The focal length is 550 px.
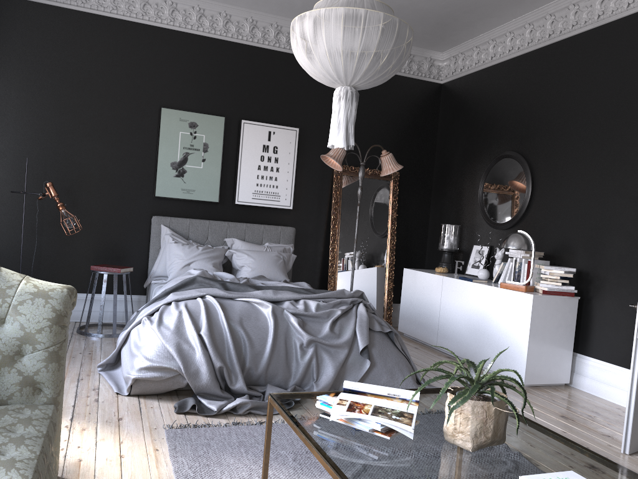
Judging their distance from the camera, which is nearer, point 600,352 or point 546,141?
point 600,352

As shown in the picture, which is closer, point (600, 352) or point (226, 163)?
point (600, 352)

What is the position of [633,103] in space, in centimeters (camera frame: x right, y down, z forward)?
(284, -133, 498)

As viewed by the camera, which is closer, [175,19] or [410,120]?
[175,19]

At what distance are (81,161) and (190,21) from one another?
210 centimetres

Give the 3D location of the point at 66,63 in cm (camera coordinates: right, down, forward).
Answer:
(-283, -209, 621)

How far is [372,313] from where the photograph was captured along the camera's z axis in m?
5.01

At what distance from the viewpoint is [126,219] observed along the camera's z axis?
6552 mm

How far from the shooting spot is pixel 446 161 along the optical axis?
304 inches

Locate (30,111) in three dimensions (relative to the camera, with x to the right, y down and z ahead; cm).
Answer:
(-319, -153, 612)

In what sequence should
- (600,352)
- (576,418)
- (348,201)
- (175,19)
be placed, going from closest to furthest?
(576,418), (600,352), (175,19), (348,201)

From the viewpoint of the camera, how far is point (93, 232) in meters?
6.43

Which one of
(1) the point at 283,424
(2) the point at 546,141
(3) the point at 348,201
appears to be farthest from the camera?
(3) the point at 348,201

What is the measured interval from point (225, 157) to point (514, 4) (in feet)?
12.2

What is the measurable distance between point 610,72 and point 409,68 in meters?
2.99

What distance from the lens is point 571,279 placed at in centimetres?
553

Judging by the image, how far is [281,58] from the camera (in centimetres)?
708

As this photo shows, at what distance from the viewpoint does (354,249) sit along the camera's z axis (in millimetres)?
6896

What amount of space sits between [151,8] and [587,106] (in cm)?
490

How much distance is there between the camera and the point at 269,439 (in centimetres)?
255

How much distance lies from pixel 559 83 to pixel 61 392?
551 centimetres

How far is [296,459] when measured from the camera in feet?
10.4

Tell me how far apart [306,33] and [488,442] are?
7.98ft
